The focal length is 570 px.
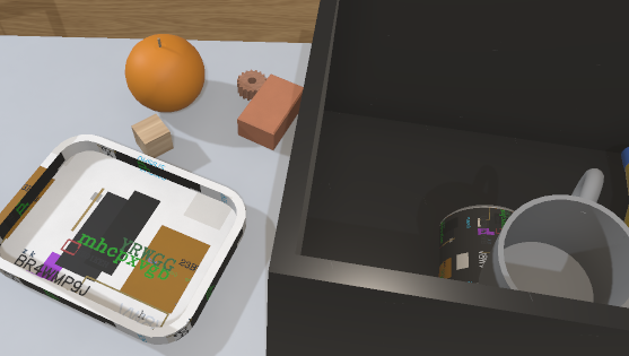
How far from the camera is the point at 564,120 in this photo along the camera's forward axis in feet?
1.874

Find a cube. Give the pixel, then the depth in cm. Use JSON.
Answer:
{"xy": [153, 136], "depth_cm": 53.7}

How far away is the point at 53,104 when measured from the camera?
0.583 meters

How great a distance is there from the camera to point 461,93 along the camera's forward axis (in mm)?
558

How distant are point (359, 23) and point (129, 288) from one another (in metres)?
0.305

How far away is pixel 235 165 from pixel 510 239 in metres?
0.279

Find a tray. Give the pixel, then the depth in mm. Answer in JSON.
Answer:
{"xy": [119, 237], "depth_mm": 502}

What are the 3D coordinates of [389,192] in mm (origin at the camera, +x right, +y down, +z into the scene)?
(72, 14, 552)

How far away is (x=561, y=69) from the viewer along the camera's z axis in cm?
51.8

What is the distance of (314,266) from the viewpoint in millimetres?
265

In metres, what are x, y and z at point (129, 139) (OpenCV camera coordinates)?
(-0.188, -0.039, 0.566)

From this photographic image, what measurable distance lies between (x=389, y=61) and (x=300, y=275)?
0.322 meters

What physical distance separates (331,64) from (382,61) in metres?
0.049

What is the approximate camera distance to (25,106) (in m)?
0.579

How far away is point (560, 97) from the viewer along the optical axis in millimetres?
547

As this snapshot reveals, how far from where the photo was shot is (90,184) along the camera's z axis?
530mm

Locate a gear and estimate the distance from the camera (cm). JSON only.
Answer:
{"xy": [250, 84], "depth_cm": 60.0}

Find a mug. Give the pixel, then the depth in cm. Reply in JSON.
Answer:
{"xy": [568, 249], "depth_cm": 38.6}

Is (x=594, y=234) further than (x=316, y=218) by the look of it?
No
